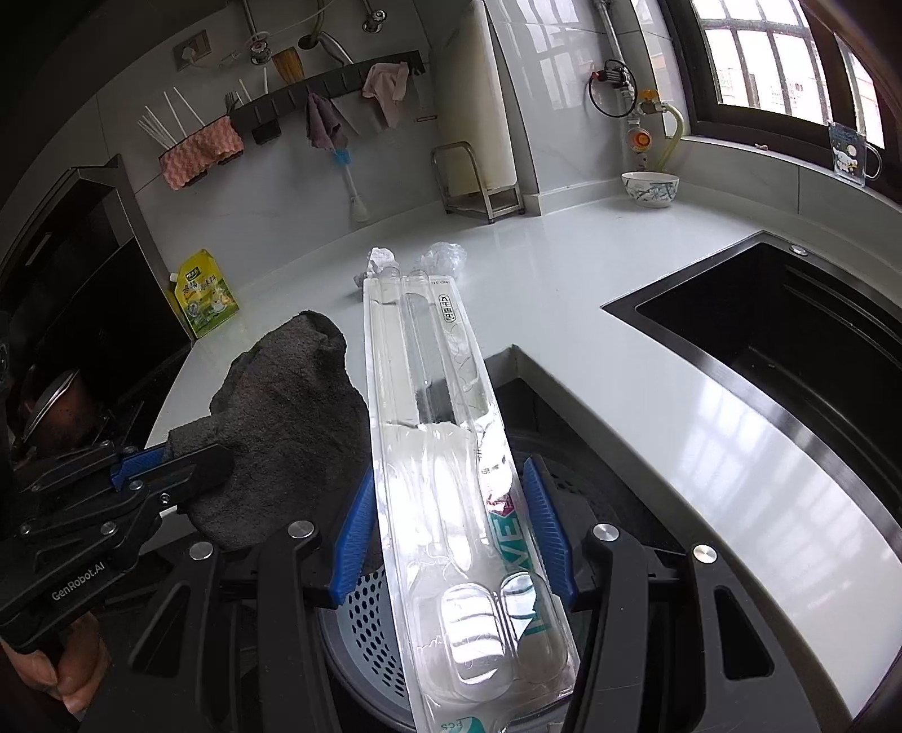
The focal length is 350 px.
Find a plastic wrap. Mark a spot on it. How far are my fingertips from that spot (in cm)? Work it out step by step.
Where the fingertips would meet: at (456, 480), depth ≈ 12.9 cm
Plastic wrap: at (445, 257), depth ≈ 39.5 cm
Forward = object depth - fingertip depth = 39.5 - 12.9 = 26.6 cm
Right of the fingertips ≈ -1.0 cm
Down from the fingertips ≈ -18.8 cm
Straight-line distance = sqrt(forward^2 + right^2 + down^2) = sqrt(26.6^2 + (-1.0)^2 + (-18.8)^2) = 32.6 cm
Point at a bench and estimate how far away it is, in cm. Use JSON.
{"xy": [563, 294], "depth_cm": 33.4}
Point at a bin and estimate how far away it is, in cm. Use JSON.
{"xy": [366, 632], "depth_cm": 24.7}
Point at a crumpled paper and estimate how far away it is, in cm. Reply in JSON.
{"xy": [379, 263], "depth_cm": 43.4}
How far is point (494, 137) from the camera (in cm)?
45.6
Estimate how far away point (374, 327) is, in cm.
15.2
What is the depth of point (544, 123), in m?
0.483
